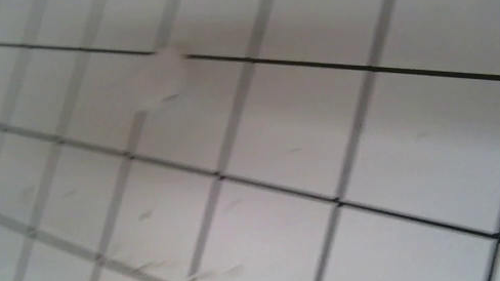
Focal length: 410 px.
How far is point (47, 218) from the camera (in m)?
0.412
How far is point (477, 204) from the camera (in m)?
0.250
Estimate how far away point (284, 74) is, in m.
0.322
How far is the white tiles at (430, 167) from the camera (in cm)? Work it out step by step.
Physical size ≈ 9.3 cm
Endpoints: (420, 216), (449, 80)
Size in the image = √((449 - 420)² + (216 - 80)²) = 139 px
Depth = focal length × physical size / size in the image = 410 × 9.3 / 139 = 27.4 cm
